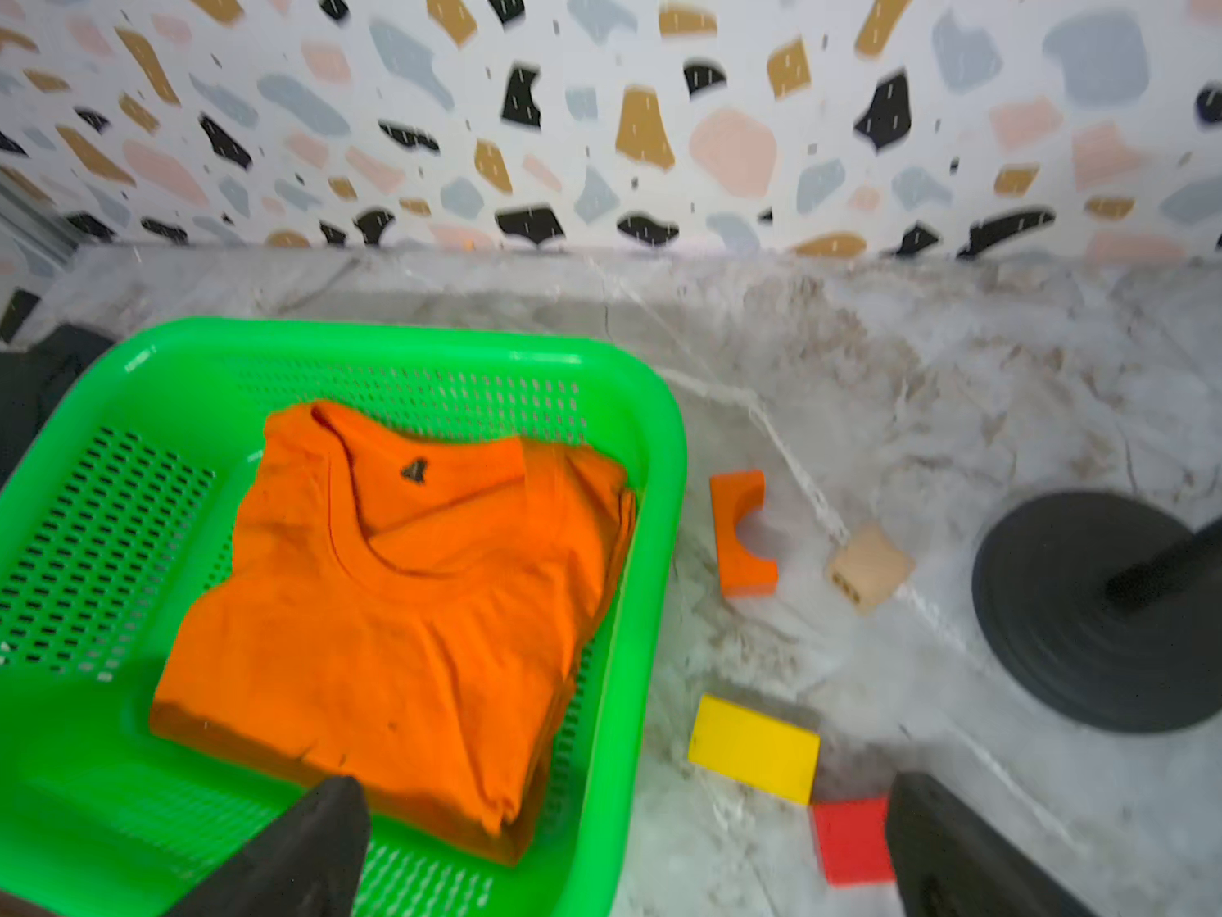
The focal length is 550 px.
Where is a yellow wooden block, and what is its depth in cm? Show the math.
Position in the image: (748, 746)
Endpoints: (694, 727), (814, 771)
Apparent span = sqrt((814 - 694)^2 + (771 - 727)^2) = 128 px
Actual span ≈ 5.8 cm
Depth = focal length * actual span / apparent span = 550 * 5.8 / 128 = 24.9 cm
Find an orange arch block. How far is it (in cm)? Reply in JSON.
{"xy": [748, 575], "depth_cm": 28.5}
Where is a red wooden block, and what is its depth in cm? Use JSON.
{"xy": [851, 824], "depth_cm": 23.5}
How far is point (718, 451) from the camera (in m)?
0.35
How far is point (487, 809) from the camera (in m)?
0.25
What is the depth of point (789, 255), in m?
0.42
